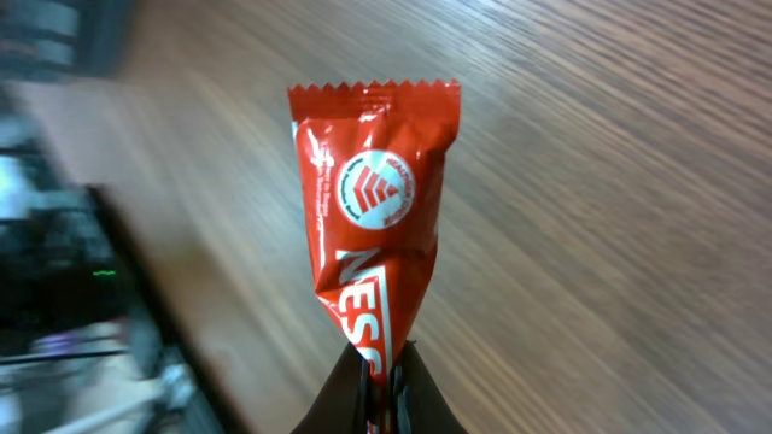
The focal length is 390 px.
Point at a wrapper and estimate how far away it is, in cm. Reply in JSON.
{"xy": [380, 205], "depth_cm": 7.4}
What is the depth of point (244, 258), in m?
0.310
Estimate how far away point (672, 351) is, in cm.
14.8
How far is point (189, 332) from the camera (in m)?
0.373
